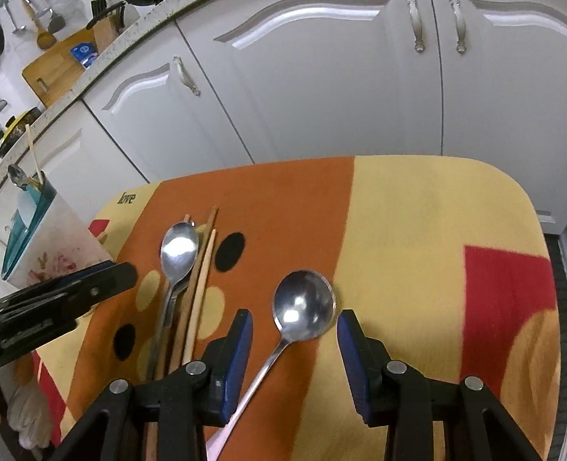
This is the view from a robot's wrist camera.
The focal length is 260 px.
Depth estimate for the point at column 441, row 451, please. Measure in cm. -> 7.7
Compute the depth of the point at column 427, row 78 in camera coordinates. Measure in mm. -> 348
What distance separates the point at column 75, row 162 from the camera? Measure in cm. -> 58.8
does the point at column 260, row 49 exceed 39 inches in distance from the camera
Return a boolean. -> False
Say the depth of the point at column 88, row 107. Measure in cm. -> 58.8
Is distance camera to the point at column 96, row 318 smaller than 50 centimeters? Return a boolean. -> True
